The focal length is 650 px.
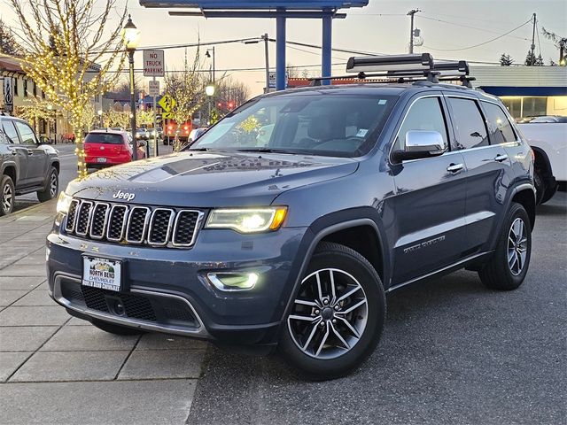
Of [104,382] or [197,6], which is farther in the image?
[197,6]

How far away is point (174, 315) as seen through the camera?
12.0 feet

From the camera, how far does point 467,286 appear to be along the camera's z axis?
6.40m

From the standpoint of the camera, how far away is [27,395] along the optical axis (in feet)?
12.4

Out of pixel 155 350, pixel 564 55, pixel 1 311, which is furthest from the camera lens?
pixel 564 55

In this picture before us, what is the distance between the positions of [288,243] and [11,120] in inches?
423

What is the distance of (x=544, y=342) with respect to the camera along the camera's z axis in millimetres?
4719

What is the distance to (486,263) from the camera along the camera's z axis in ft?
19.5

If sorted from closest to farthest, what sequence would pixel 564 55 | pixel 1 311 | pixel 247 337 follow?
pixel 247 337, pixel 1 311, pixel 564 55

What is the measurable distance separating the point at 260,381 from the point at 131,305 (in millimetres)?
917

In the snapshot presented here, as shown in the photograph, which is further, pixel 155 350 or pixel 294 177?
pixel 155 350

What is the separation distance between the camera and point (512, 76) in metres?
42.8

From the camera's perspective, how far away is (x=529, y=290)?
6215 millimetres

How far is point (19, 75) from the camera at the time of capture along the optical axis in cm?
6284

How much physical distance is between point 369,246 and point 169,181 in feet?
4.61

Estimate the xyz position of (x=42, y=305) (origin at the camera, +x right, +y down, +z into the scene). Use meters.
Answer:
(-2.11, 0.81, 5.65)

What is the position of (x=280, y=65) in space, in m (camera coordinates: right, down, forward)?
(-0.09, -4.17, 18.38)

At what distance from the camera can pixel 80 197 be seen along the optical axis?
13.3 ft

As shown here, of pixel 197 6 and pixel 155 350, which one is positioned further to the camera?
pixel 197 6

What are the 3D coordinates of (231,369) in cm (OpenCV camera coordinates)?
(-33, 102, 417)

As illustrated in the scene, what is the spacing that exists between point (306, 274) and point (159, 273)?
83 cm

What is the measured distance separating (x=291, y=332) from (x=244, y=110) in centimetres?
250

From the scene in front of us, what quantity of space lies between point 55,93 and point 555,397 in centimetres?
1148
